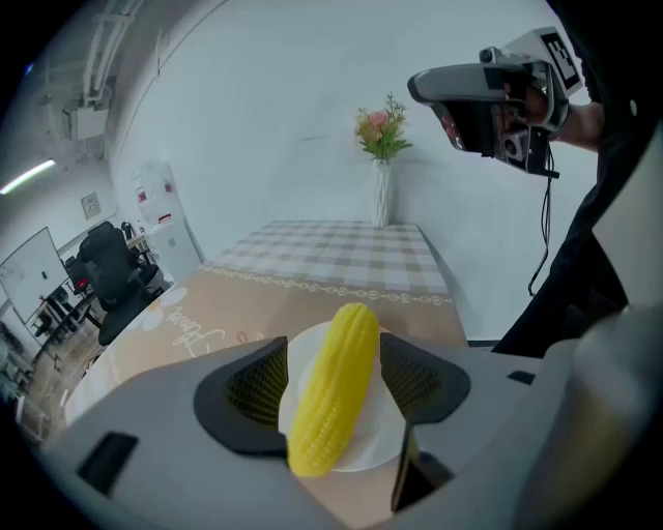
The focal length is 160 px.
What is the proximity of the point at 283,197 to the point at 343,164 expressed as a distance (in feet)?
0.926

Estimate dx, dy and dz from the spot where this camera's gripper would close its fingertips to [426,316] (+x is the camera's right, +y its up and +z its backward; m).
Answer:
(0.121, -0.022, -0.085)

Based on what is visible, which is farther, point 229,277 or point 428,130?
point 428,130

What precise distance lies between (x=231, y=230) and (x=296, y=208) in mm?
481

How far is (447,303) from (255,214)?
79.9cm

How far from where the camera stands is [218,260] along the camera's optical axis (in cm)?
39.3

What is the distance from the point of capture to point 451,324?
175 millimetres

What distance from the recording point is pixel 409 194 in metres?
0.467

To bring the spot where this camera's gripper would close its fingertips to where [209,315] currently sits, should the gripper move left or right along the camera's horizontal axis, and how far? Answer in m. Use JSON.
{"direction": "left", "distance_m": 0.222}

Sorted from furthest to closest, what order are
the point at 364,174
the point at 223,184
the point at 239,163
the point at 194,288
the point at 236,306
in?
1. the point at 223,184
2. the point at 239,163
3. the point at 364,174
4. the point at 194,288
5. the point at 236,306

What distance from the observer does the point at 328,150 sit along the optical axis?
46.9cm

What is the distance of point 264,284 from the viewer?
28.9 cm

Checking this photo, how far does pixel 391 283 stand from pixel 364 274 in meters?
0.053

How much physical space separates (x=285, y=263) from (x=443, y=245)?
1.794 feet

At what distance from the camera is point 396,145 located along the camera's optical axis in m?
0.343

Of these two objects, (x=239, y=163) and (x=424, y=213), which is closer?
(x=424, y=213)

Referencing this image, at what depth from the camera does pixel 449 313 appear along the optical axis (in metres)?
0.191

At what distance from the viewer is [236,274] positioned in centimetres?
32.3

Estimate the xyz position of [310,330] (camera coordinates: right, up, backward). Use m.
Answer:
(-0.028, -0.082, -0.177)

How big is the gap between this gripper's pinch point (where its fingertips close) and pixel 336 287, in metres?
0.159

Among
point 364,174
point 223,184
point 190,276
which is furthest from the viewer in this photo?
point 223,184

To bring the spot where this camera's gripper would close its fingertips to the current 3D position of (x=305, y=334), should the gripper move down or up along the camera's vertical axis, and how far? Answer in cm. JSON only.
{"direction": "down", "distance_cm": 3.2}

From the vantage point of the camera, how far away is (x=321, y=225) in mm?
557

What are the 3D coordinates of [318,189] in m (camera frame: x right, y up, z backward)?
(-0.057, 0.272, -0.553)

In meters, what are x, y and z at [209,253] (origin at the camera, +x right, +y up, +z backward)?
(-0.943, 0.071, -1.007)

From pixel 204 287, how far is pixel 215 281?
29 mm

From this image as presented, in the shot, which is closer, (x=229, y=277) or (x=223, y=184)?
(x=229, y=277)
